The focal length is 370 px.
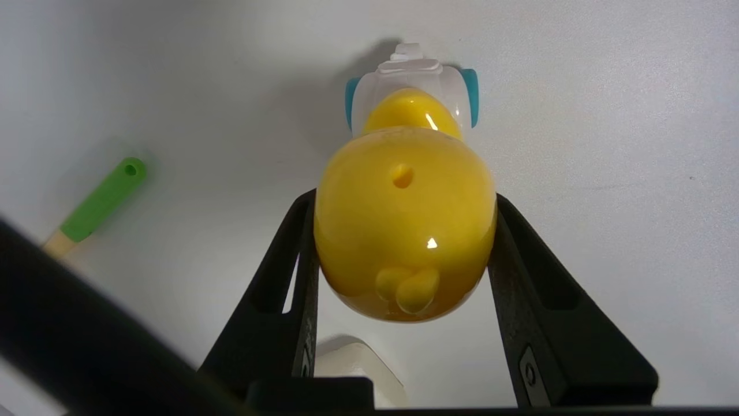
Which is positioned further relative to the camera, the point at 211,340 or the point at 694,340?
the point at 211,340

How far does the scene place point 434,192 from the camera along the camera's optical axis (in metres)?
0.096

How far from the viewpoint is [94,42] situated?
0.192 meters

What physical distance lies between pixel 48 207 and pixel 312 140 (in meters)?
0.190

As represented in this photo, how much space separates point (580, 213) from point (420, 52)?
4.58 inches

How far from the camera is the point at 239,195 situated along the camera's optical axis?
0.709ft

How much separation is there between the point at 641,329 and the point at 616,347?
0.589 ft

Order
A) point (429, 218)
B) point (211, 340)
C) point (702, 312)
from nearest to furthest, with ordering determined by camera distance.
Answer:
point (429, 218) → point (702, 312) → point (211, 340)

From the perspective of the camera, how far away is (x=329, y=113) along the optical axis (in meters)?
0.189

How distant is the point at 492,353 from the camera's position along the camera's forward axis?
0.236m

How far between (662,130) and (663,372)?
15.1 cm

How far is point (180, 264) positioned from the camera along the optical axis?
0.245m

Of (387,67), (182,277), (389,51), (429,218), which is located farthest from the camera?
(182,277)

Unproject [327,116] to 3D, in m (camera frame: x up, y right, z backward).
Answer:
(0.048, -0.021, -0.189)

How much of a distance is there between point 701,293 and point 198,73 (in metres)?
0.291

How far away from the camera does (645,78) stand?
16.2cm

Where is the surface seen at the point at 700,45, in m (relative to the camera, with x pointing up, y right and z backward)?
(0.069, 0.138, -0.154)

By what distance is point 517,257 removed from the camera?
0.321 ft

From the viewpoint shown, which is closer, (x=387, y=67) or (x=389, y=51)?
(x=387, y=67)

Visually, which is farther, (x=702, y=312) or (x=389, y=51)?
(x=702, y=312)

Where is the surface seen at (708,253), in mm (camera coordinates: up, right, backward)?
(-22, 174, -189)

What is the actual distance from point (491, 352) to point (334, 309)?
0.340 feet

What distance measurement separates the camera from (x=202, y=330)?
267 millimetres
